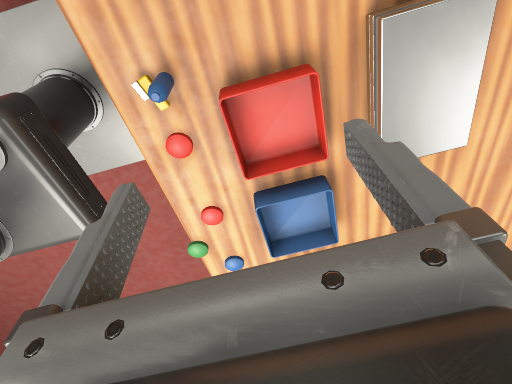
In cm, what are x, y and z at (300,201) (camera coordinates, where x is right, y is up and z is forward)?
(8.7, -1.9, 57.1)

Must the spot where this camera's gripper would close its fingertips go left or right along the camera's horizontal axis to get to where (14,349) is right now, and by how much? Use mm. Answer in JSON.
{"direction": "left", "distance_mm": 49}

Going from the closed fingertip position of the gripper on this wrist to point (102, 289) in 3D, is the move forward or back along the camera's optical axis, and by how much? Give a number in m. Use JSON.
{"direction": "back", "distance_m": 0.044}

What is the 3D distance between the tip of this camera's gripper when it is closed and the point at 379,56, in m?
0.33

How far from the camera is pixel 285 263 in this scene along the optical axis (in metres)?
0.07

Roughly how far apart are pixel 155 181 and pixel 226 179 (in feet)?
3.31

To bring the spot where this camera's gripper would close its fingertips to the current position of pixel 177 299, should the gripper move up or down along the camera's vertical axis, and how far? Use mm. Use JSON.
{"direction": "down", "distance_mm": 38}

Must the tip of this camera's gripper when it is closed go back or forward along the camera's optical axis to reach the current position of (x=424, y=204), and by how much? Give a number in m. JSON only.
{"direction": "back", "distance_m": 0.067}

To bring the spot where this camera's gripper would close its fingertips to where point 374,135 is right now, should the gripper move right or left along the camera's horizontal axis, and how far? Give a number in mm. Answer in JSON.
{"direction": "right", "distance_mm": 59}

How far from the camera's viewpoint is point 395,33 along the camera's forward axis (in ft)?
1.18

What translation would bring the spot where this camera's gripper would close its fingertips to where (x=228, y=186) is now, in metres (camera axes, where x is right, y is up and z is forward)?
(-0.043, -0.002, 0.386)

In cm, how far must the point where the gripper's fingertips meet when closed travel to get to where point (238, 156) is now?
29.8

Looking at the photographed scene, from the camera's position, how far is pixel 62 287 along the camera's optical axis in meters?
0.10

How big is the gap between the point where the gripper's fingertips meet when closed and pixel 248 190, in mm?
395

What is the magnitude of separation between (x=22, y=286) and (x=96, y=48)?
80.65 inches

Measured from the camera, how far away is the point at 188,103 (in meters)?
0.44

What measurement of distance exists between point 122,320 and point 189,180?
1.540ft

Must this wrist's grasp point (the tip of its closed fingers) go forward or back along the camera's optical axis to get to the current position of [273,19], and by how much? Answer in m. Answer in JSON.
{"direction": "forward", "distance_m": 0.233}

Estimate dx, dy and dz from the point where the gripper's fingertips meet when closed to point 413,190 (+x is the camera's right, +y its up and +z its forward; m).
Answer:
(0.058, -0.012, -0.061)

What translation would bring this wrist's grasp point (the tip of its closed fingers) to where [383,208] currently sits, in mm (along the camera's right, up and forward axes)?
(58, -19, -41)
